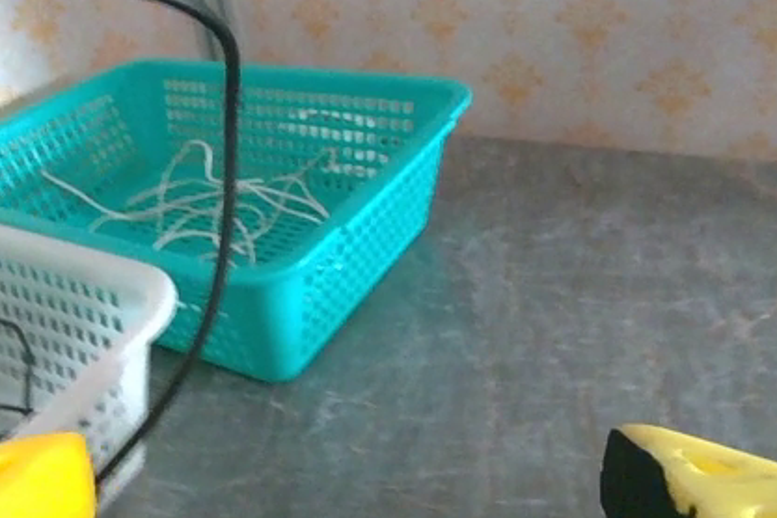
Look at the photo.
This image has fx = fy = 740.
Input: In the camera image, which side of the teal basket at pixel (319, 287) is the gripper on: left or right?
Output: Right
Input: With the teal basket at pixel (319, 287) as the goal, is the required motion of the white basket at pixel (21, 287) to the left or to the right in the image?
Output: Right
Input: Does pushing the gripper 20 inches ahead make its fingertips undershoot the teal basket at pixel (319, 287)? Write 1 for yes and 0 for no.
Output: 0
